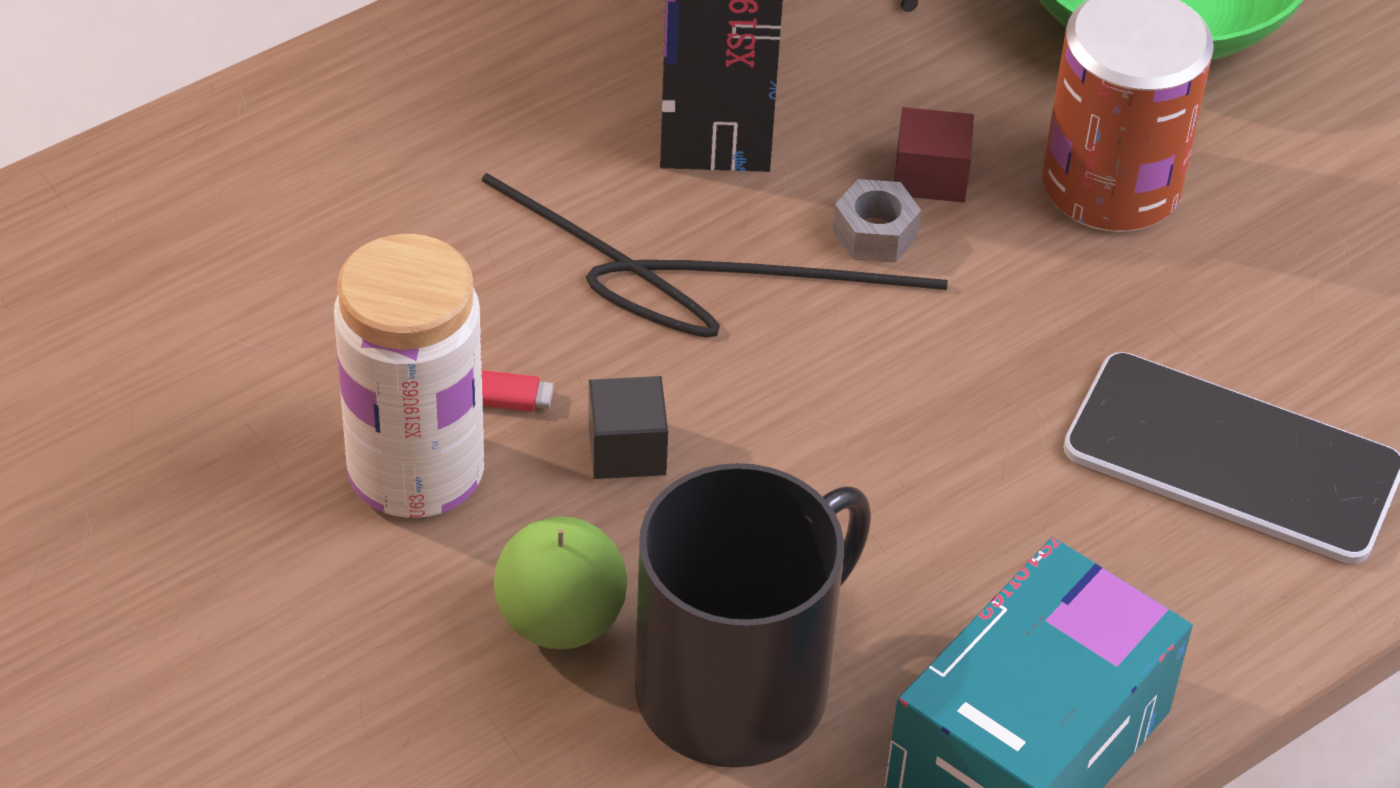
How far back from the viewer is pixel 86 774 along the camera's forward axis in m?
1.346

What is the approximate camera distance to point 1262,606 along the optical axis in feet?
4.690

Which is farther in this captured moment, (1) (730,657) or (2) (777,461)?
(2) (777,461)

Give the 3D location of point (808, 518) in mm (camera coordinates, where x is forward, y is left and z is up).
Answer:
(1339, -48, -55)

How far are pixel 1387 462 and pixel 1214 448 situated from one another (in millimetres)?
84

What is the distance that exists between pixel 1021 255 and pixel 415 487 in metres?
0.355

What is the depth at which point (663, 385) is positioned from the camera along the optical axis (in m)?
1.506

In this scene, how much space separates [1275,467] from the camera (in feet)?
4.838

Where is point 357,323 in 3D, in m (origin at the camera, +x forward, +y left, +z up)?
(1.350, 0.152, 0.031)

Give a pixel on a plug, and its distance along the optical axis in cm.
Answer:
(515, 391), 148.7 cm

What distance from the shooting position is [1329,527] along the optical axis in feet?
4.762

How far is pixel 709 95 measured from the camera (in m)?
1.563

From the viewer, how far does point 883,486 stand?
1469mm

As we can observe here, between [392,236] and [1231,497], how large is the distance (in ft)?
1.383

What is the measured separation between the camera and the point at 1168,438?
1.484 meters

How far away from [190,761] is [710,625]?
0.821 feet

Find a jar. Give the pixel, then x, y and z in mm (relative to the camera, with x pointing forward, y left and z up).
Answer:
(410, 375), at (1361, 130, 8)

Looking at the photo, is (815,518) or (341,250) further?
(341,250)

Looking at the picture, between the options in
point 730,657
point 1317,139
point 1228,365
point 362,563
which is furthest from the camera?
point 1317,139
